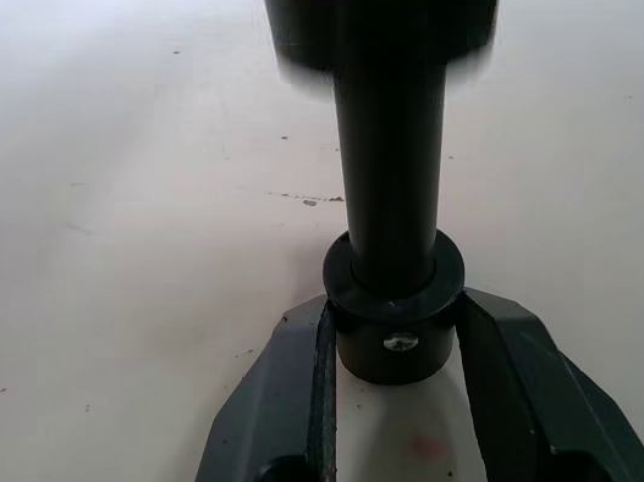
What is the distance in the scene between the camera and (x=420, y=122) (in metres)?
0.064

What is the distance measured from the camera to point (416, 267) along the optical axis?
0.083 m

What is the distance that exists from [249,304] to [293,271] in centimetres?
1.4

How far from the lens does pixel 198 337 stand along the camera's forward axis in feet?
0.376

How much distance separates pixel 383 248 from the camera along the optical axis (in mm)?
80

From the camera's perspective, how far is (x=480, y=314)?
0.264 feet

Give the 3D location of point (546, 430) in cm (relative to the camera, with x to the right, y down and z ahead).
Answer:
(2.9, 2.4, 5.9)

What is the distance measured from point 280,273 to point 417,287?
48 mm

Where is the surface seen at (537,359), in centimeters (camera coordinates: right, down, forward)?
(3.1, 1.7, 6.6)

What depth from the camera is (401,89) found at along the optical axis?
0.199 ft

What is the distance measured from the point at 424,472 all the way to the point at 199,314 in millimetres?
64

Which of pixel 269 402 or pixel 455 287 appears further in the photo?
pixel 455 287

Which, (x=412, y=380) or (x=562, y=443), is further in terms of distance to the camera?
(x=412, y=380)

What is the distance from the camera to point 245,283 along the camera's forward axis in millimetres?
125

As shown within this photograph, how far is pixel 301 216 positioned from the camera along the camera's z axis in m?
0.140

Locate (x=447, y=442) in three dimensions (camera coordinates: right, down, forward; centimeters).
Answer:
(2.5, 4.1, 9.4)

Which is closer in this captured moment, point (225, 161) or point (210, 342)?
point (210, 342)

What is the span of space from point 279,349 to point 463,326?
3.6cm

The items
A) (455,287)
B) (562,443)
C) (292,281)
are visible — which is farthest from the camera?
(292,281)

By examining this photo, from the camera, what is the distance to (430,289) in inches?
3.43

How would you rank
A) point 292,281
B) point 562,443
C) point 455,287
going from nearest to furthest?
point 562,443 → point 455,287 → point 292,281
